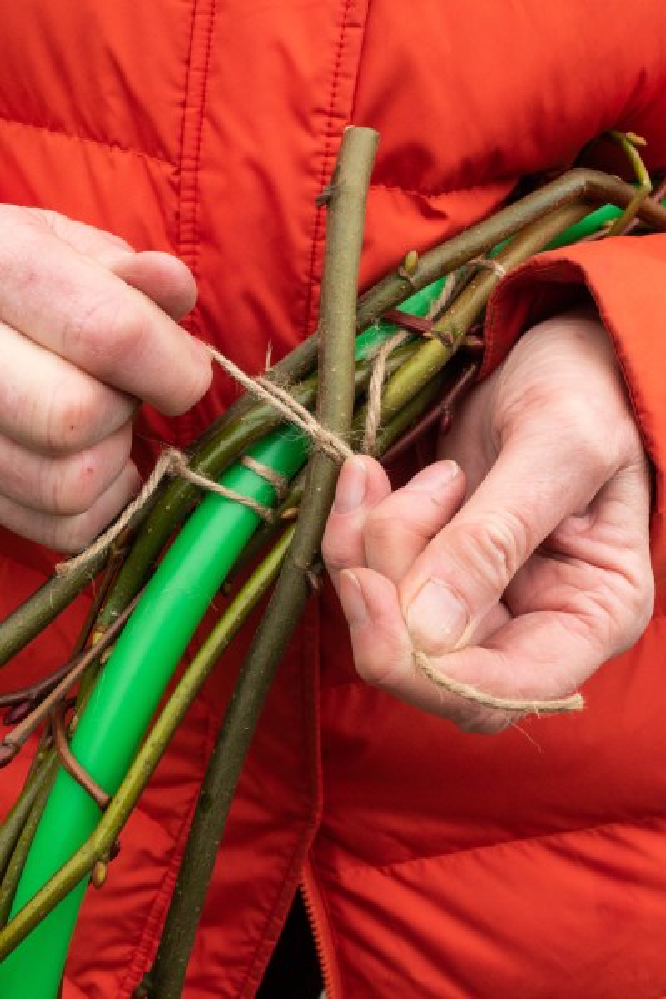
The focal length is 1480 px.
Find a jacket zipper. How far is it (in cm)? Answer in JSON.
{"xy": [320, 933], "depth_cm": 42.2}
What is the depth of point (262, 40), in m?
0.358
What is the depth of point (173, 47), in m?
0.361
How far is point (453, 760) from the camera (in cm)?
39.4
